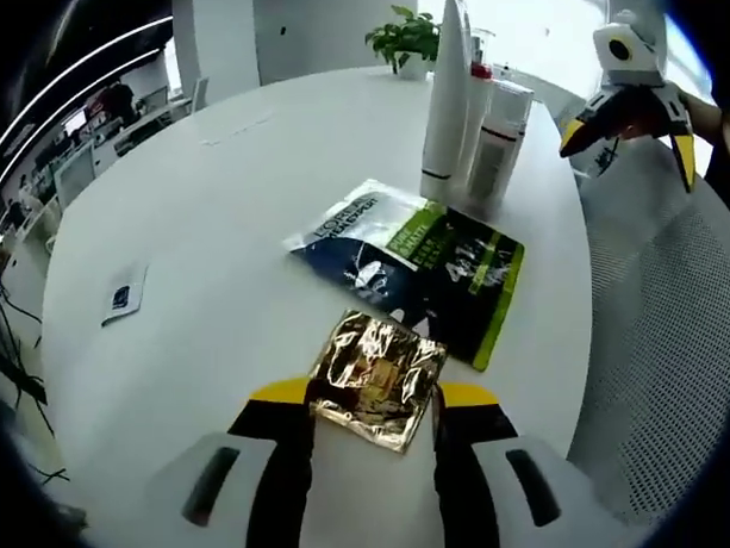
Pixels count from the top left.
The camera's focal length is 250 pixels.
Seen from the camera, which is farther off, the surface at (176, 275) or the surface at (415, 111)? Answer in JSON.
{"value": "surface at (415, 111)"}
Seen from the camera, which is farther off, the surface at (550, 200) or the surface at (213, 94)? Answer in JSON.
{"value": "surface at (213, 94)"}
Seen from the camera, which is farther off, the surface at (535, 178) or the surface at (549, 425)? Answer in JSON.
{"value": "surface at (535, 178)"}
